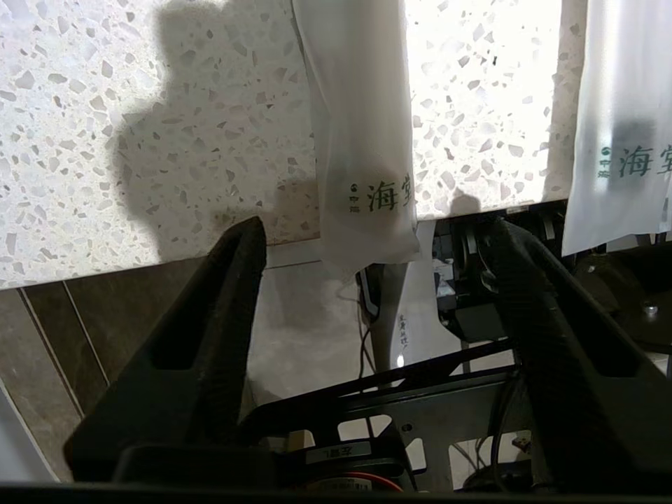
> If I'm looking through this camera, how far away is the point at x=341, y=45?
5.0 inches
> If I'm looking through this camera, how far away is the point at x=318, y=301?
46.7 inches
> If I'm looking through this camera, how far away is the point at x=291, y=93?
5.4 inches
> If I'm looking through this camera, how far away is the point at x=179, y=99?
5.4 inches
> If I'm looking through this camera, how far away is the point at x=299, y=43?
5.3 inches
